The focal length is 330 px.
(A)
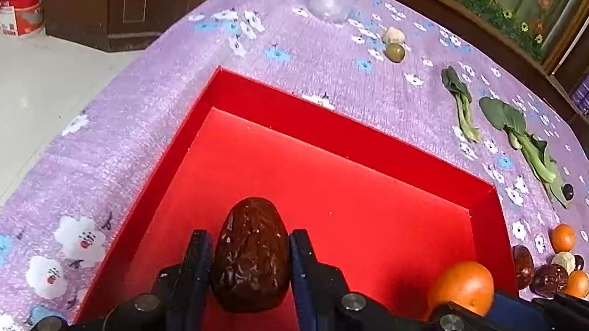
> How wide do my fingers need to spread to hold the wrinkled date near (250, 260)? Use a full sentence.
The wrinkled date near (250, 260) is approximately 26 mm in width.
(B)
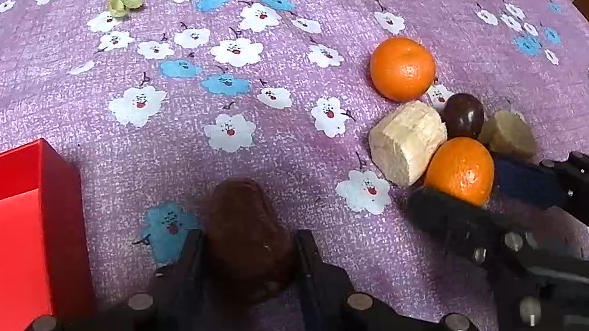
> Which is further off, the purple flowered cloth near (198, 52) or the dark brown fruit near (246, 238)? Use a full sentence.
Of the purple flowered cloth near (198, 52) and the dark brown fruit near (246, 238), the more distant from the viewpoint is the purple flowered cloth.
